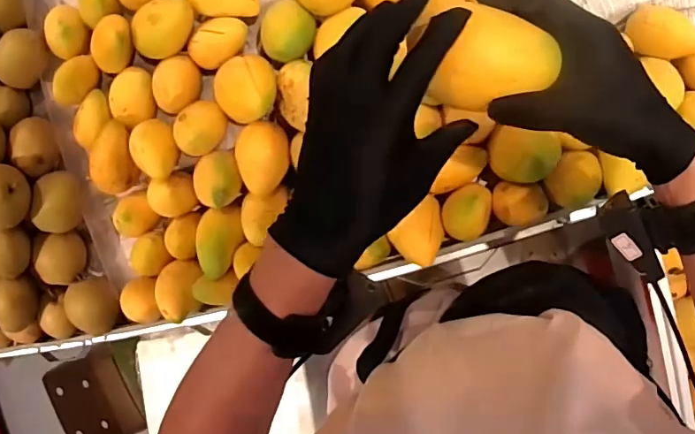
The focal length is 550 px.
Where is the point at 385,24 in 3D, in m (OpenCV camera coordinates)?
(0.023, -0.117, 0.319)

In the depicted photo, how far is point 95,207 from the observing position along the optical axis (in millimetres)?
730

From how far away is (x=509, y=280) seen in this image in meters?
0.584

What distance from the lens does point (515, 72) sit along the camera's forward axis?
322 millimetres

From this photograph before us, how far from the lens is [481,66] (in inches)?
12.69

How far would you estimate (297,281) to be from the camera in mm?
349

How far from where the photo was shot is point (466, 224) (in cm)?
55.5

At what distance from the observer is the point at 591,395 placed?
0.328 metres

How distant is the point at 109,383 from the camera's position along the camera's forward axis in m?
1.931

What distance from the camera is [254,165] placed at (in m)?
0.613

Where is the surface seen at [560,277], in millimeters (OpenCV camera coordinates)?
(220, 67, 537)
